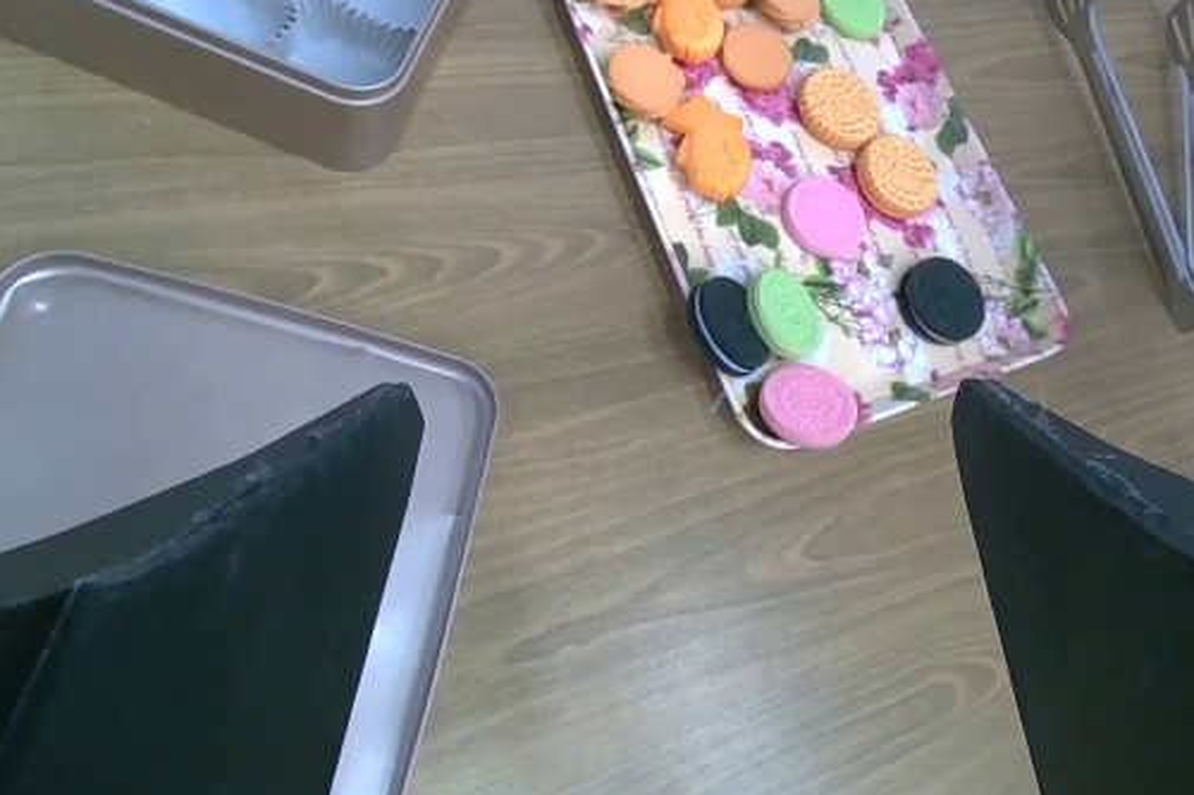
[request] Is it a mistake to try to cover the pink cookie at pixel (810,411) with a cloth cut exactly to the outline of the tray at pixel (894,371)?
[reply] No
[request] If the picture were flipped upside down, would the orange cookie at pixel (901,180) be above the pink cookie at pixel (810,411)?
[reply] No
[request] If one were laid flat on top of the other, which could end up completely hidden from above, the pink cookie at pixel (810,411) or the tray at pixel (894,371)?
[reply] The pink cookie
